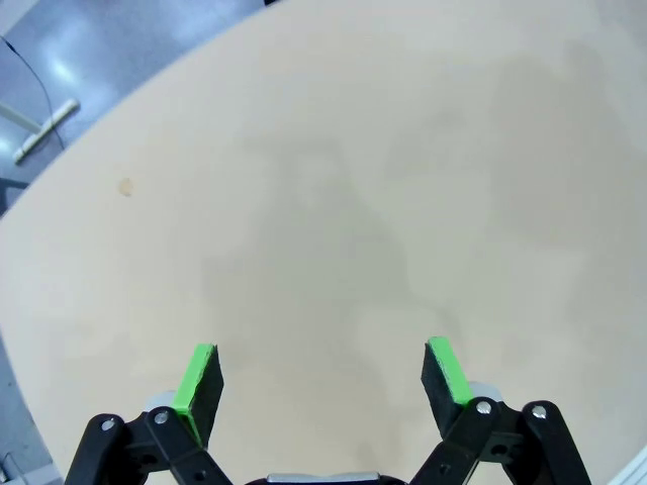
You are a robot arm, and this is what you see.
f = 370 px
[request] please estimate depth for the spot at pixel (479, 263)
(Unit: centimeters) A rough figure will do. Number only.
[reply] 27
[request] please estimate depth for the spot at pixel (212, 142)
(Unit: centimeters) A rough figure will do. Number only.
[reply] 31
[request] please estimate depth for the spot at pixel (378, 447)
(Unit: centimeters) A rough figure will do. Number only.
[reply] 26
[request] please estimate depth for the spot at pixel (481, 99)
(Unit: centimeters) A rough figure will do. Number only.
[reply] 29
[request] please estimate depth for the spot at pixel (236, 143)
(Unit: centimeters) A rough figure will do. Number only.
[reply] 31
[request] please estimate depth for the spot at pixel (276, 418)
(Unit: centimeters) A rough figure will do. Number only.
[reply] 27
